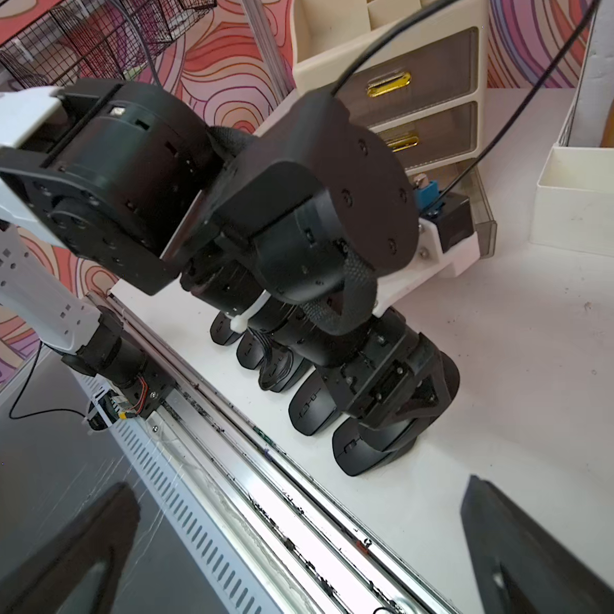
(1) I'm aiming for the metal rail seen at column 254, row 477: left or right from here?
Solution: left
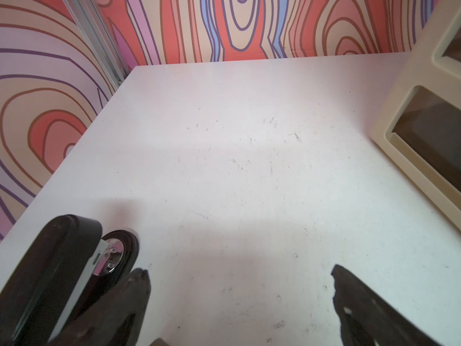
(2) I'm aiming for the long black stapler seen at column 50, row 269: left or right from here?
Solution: left
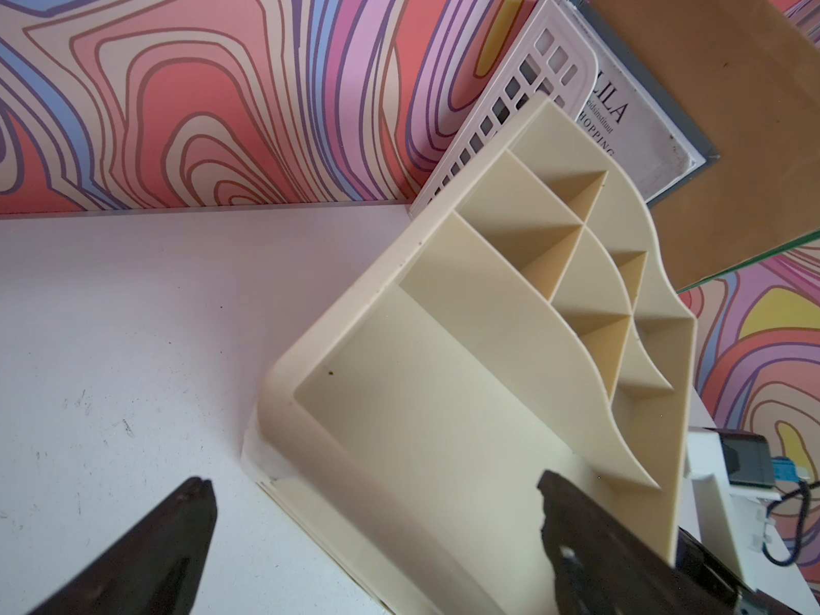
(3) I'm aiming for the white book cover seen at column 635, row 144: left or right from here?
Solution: right
